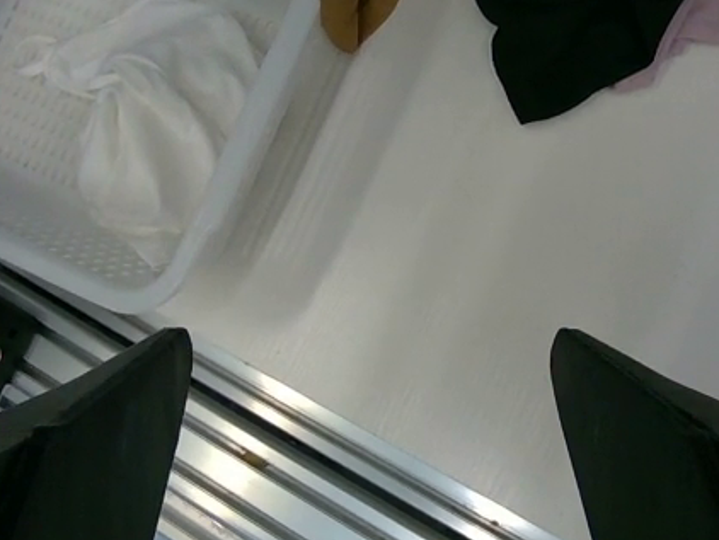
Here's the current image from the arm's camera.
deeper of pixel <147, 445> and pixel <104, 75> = pixel <104, 75>
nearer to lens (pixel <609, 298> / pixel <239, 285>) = pixel <609, 298>
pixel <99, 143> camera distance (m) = 0.428
